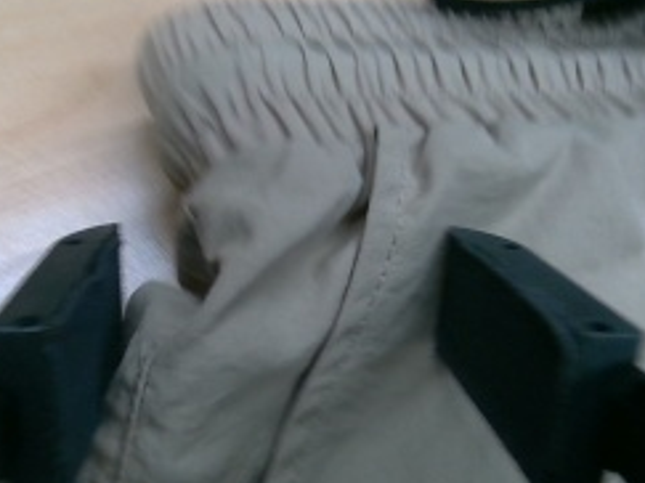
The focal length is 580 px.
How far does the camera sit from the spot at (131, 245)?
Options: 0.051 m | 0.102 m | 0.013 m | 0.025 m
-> 0.102 m
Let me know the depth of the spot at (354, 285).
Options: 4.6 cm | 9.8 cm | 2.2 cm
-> 9.8 cm
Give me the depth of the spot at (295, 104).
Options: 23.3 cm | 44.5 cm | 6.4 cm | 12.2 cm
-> 12.2 cm
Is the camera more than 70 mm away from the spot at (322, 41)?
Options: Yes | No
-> Yes
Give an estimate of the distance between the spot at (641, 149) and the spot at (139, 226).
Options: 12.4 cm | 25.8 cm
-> 12.4 cm
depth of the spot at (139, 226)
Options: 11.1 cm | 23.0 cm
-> 11.1 cm
